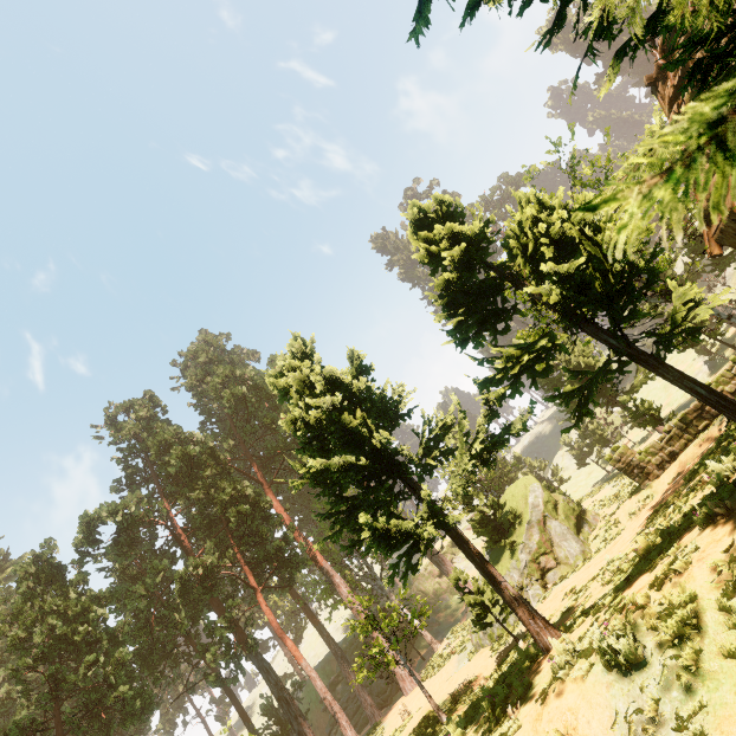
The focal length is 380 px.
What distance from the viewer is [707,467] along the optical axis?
481 inches

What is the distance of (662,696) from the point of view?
4549 millimetres

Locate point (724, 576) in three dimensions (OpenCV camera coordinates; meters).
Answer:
(4.59, 2.69, 4.85)

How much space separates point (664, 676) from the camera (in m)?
4.58

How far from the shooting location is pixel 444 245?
29.2ft

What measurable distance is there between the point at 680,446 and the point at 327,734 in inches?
1737

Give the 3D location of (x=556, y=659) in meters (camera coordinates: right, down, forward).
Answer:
(3.00, 4.64, 5.99)

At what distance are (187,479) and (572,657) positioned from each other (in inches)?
1298

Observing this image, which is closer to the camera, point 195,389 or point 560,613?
point 560,613

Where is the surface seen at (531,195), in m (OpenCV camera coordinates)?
(3.27, -3.45, 7.60)

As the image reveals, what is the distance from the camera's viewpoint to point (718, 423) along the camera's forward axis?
1650 cm

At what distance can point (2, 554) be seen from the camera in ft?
158

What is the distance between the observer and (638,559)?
32.1ft

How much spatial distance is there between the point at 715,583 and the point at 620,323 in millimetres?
4152

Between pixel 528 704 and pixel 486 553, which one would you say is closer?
pixel 528 704

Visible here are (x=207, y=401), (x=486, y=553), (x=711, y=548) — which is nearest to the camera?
(x=711, y=548)

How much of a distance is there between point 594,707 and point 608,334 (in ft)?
19.3

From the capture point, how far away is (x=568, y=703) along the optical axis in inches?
212

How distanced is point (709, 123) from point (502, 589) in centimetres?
1024

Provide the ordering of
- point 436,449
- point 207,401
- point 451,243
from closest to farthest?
point 451,243, point 436,449, point 207,401

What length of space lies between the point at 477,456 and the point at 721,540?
195 inches

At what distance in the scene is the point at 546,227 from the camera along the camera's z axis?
721cm

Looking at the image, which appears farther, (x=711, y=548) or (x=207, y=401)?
(x=207, y=401)
